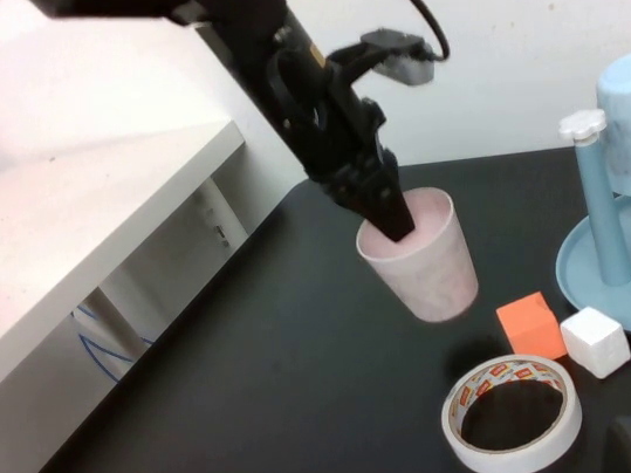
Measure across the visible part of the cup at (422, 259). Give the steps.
Physical span ≈ 6.6 cm
Opposite edges: (388, 285), (461, 231)
Span in the image = √((461 − 388)² + (285 − 231)²) = 91 px
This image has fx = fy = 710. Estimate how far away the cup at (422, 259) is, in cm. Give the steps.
Depth = focal length × physical span ÷ span in the image = 710 × 6.6 ÷ 91 = 51.5 cm
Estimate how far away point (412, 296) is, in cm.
52.1
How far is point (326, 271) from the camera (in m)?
0.711
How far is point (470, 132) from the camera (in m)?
0.809
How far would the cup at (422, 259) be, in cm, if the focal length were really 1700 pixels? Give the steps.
Depth = focal length × physical span ÷ span in the image = 1700 × 6.6 ÷ 91 = 123.3 cm
